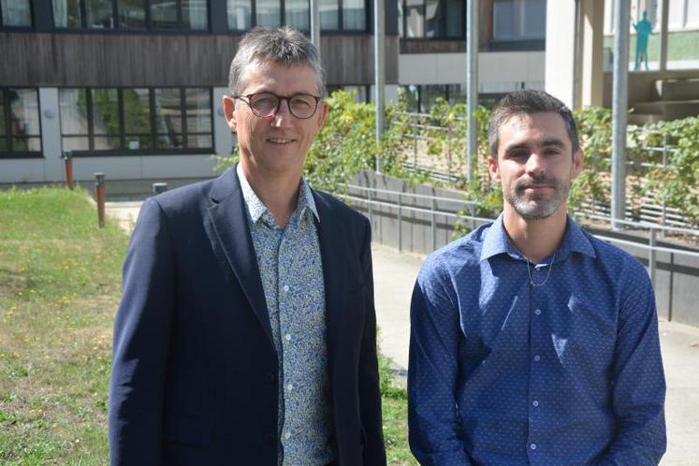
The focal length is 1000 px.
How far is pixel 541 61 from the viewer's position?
34312 mm

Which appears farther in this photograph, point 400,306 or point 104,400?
point 400,306

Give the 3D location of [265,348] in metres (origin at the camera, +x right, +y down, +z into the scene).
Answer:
(-0.23, 0.32, 2.77)

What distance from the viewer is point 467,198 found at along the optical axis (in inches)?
496

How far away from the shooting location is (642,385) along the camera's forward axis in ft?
9.44

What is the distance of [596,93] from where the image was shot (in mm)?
16141

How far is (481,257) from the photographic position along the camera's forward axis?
301 centimetres

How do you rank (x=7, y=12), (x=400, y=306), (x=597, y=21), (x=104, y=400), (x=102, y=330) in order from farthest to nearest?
(x=7, y=12) → (x=597, y=21) → (x=400, y=306) → (x=102, y=330) → (x=104, y=400)

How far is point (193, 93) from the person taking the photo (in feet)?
96.8

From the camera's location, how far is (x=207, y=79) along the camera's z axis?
29188mm

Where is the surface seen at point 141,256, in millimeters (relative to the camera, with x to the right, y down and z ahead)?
(-568, 65, 2730)

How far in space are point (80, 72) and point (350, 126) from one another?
1426 cm

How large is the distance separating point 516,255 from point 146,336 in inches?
43.4

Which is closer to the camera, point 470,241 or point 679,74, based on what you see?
point 470,241

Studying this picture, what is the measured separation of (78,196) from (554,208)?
19.6m

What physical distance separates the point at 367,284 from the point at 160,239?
0.70 meters

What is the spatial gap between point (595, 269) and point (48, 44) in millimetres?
26985

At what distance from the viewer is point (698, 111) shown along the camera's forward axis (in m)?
16.4

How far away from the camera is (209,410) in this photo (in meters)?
2.75

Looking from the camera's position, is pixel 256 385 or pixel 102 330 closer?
pixel 256 385

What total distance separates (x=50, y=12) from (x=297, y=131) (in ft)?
88.1

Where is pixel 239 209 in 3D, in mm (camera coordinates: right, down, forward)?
(-318, -69, 2873)

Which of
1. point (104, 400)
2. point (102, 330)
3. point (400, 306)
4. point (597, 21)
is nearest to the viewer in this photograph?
point (104, 400)
